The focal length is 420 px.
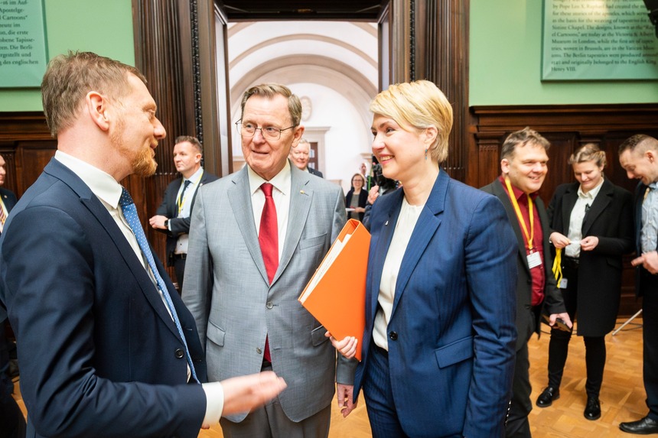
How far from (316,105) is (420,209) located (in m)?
16.1

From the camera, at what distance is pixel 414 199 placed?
1.44 metres

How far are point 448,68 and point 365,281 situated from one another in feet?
11.3

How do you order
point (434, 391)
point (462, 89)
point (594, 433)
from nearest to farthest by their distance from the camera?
1. point (434, 391)
2. point (594, 433)
3. point (462, 89)

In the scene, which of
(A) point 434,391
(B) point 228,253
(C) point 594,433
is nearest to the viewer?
(A) point 434,391

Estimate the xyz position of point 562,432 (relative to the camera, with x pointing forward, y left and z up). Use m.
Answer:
(2.67, -1.48, -1.35)

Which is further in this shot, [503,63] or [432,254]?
[503,63]

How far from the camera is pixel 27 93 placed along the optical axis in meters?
4.26

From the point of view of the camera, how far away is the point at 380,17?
16.4 ft

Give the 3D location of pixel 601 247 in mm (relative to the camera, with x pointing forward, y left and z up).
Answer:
(2848, -1836, -191)

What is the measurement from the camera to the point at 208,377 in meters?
1.62

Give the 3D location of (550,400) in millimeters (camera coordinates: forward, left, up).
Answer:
(3020, -1581, -1294)

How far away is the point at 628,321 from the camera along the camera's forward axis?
14.3ft

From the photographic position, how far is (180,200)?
3.83 meters

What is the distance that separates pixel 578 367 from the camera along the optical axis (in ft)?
11.9

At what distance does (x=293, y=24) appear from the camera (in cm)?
1334

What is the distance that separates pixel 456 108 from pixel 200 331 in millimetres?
3617

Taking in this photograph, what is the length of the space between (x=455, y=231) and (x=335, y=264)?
0.38m

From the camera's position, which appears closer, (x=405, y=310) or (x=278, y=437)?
(x=405, y=310)

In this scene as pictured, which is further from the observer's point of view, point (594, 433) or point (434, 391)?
point (594, 433)

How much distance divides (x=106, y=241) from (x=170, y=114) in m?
3.64

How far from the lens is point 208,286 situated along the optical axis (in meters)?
1.64

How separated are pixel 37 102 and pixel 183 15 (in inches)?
67.7
